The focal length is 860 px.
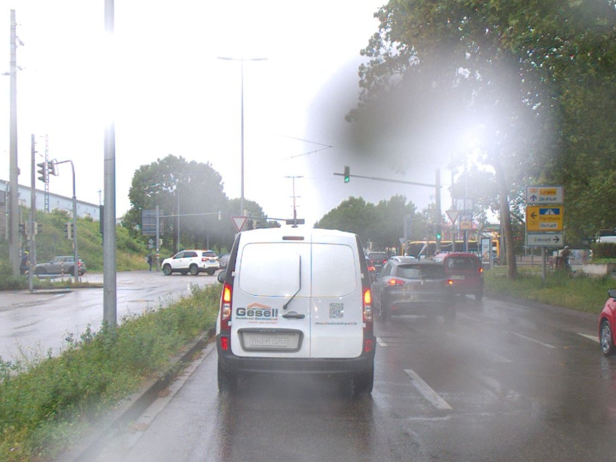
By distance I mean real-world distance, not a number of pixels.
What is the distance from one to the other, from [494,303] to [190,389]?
26057 mm

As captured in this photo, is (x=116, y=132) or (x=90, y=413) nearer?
(x=90, y=413)

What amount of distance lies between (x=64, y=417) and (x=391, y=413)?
3274 mm

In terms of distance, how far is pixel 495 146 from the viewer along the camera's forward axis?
124 feet

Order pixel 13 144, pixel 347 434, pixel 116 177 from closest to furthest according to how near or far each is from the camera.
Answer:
1. pixel 347 434
2. pixel 116 177
3. pixel 13 144

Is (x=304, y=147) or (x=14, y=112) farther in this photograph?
(x=14, y=112)

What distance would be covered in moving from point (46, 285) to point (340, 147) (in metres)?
36.6

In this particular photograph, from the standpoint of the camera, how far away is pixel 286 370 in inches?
347

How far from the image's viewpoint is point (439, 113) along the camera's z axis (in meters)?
36.0

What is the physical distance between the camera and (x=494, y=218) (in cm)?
3396

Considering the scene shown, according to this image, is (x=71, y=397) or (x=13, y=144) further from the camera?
(x=13, y=144)

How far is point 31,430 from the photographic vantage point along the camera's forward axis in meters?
5.79

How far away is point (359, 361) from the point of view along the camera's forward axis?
882 cm

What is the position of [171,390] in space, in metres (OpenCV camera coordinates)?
(-1.49, 1.66, 9.42)

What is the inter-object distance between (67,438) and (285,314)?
3268 millimetres

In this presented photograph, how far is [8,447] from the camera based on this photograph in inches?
200

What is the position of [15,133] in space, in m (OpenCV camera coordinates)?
(-14.30, -4.53, 42.42)

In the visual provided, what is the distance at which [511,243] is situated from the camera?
3805 centimetres

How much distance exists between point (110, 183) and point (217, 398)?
3.60 meters

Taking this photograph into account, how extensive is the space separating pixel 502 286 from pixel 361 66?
11.7m

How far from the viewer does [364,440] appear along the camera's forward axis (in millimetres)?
8725

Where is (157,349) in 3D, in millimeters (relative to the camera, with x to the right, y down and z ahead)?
(-1747, 1313, 9997)

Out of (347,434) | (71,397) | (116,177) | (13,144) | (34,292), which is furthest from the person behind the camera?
(13,144)
